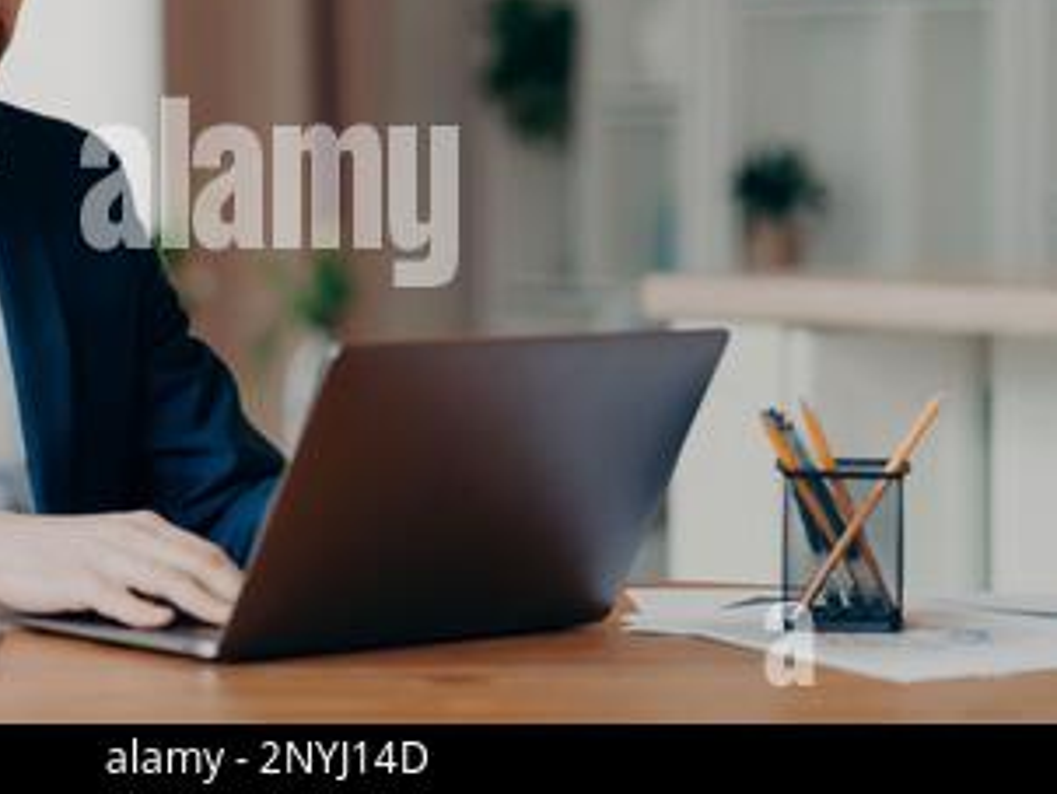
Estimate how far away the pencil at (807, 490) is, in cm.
340.6
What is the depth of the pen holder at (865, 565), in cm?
342.2
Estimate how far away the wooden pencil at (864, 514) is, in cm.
339.6
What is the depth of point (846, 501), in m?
3.407
